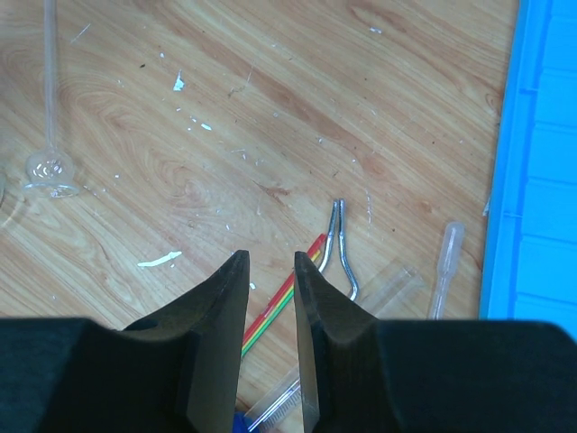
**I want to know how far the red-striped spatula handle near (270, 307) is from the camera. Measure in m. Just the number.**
0.253

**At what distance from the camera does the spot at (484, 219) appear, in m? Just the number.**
0.256

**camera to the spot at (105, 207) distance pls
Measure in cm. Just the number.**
26.8

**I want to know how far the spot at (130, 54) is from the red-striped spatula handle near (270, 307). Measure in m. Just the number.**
0.227

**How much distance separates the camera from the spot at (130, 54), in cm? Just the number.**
27.8

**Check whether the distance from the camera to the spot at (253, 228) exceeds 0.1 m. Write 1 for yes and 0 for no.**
1

